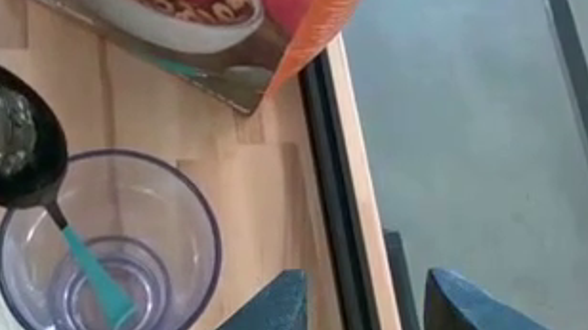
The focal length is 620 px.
From the point at (495, 283), how far is the point at (317, 277)? (Unit: m) A rough figure will do.
1.1
Which is closer: the point at (317, 277), the point at (170, 193)?
point at (170, 193)
How far away does the point at (483, 214) sit from the point where this was shot? (Unit: m) A rough figure will do.
1.5
Can you tell how far the point at (495, 283) is from the camera? (Unit: m) A rough figure will do.
1.4
In this image, which is closer: the point at (174, 46) or the point at (461, 266)?
point at (174, 46)
Range to the point at (567, 20)? (Unit: m) A rough figure will do.
1.8
Roughly how far is the point at (174, 46) from the point at (567, 20) in the actual scene? (Unit: m) A rough figure will do.
1.7
